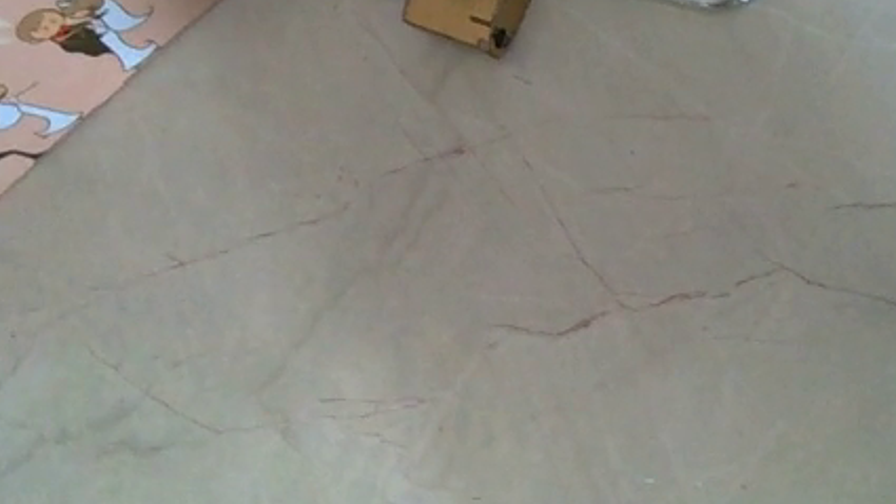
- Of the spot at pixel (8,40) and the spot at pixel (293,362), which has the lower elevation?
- The spot at pixel (293,362).
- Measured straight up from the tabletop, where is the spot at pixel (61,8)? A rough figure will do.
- 37 mm.
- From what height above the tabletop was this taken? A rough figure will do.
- 180 mm.
